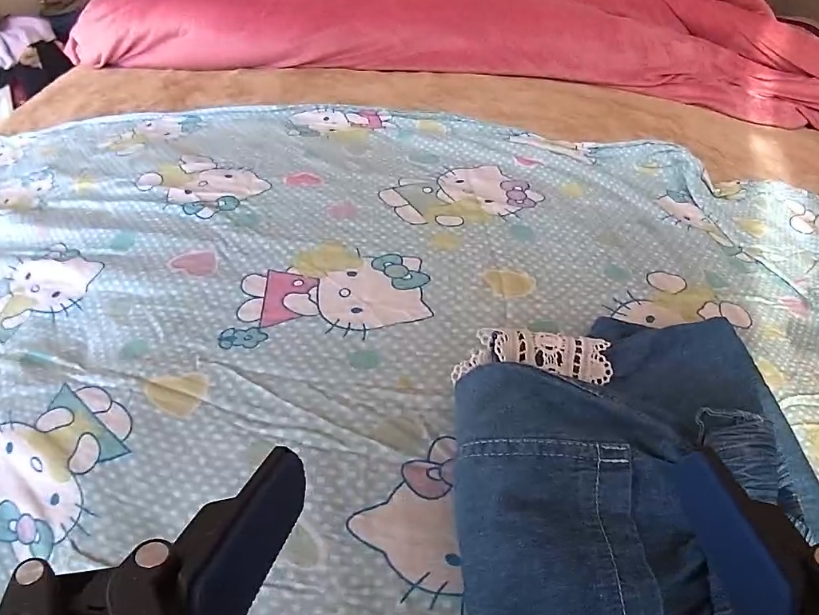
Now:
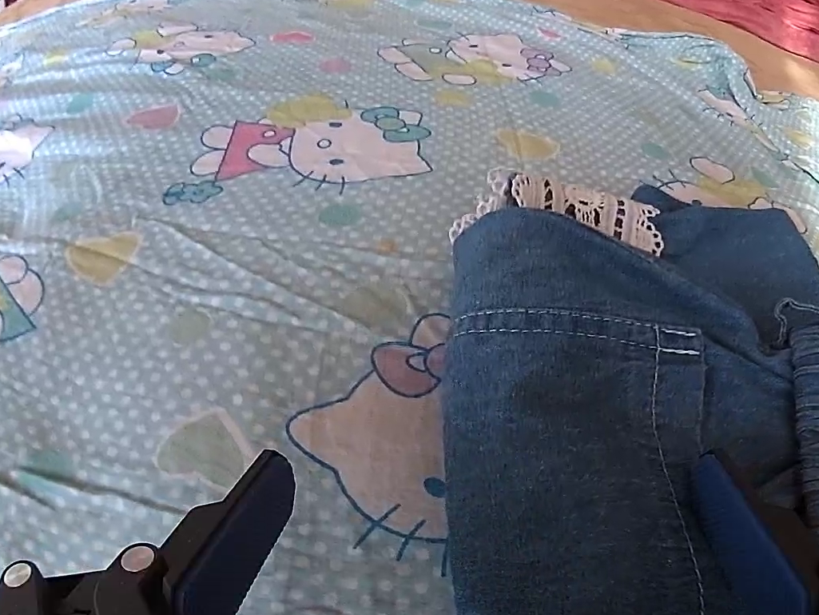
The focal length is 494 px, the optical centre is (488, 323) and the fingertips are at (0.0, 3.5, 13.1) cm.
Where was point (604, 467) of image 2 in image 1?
[559, 541]
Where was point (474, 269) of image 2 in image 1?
[470, 411]
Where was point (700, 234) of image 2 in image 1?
[646, 355]
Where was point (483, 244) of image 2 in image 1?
[476, 392]
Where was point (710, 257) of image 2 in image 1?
[655, 371]
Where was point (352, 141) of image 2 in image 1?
[367, 290]
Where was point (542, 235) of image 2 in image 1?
[517, 383]
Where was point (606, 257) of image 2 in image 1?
[565, 395]
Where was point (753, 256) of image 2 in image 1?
[693, 364]
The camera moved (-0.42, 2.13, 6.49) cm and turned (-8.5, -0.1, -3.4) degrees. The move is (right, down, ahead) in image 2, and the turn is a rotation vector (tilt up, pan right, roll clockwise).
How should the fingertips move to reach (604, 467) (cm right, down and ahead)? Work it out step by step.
Match in image 1: (559, 541)
Lens distortion: large, but it mostly cancels out here
With the camera's turn undone = (559, 541) rotated by (8.5, 0.1, 3.4) degrees = (546, 462)
Parallax in x = 546 - 604 = -58 px
Pixels from centre = 546 - 488 = 58 px
Depth = (focal length × move right - pixels from centre × move ahead) / parallax = (494 × (-0.42) - 58 × 6.49) / (-58) = (-207.48 - 376.42) / (-58) = -583.9 / (-58) = 10.1 cm
Right of the camera ≈ 2.5 cm
Down from the camera ≈ 3.1 cm
Offset = (right, down, depth) - fingertips = (2.5, 3.1, 10.1) - (0.0, 3.5, 13.1) = (2.5, -0.4, -3.0) cm
If I closed now, would that point be between the fingertips? maybe
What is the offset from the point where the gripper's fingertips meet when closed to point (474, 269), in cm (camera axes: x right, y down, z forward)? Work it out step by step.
Match in image 1: (470, 411)
Lens distortion: small
With the camera's turn undone = (470, 411) rotated by (8.5, 0.1, 3.4) degrees = (468, 336)
Parallax in y = 336 - 269 = 67 px
Pixels from centre = 336 - 323 = 13 px
Depth = (focal length × move down - pixels from centre × move ahead) / parallax = (494 × 2.13 - 13 × 6.49) / 67 = (1052.22 - 84.37) / 67 = 967.85 / 67 = 14.4 cm
Right of the camera = (x - centre x) × depth / focal length = (474 - 488) × 14.4 / 494 = -0.4 cm
Down from the camera = (y - centre y) × depth / focal length = (269 - 323) × 14.4 / 494 = -1.6 cm
Offset = (right, down, depth) - fingertips = (-0.4, -1.6, 14.4) - (0.0, 3.5, 13.1) = (-0.4, -5.1, 1.3) cm
If I closed now, would that point be between the fingertips? no
